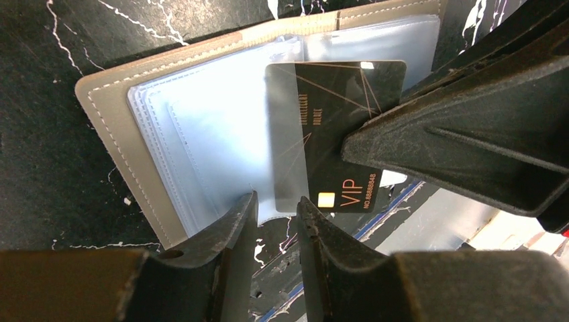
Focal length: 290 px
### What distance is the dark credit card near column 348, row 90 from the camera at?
By my estimate, the dark credit card is 4.6 inches from the camera.

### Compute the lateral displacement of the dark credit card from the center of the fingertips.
The horizontal offset in the image from the tool tip to the dark credit card is 1.2 inches to the right.

